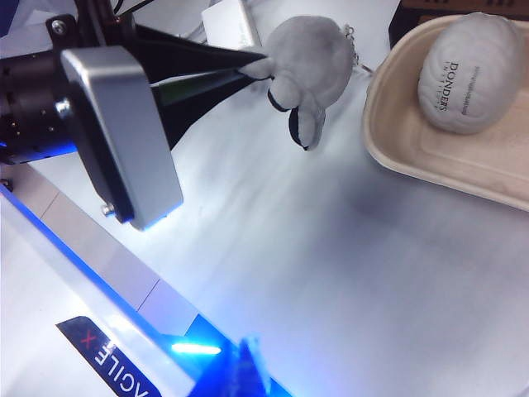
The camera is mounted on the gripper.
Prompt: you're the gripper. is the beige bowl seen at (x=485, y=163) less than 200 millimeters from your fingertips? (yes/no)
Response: no

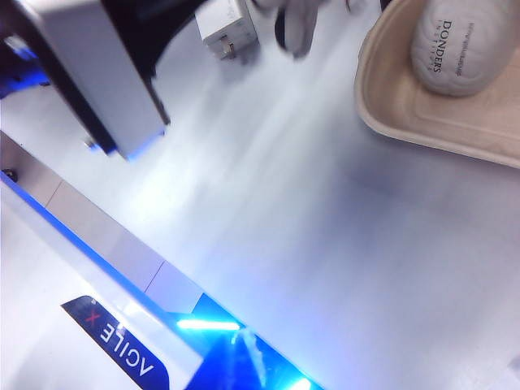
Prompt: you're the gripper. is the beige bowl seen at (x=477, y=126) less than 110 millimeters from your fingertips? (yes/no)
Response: no

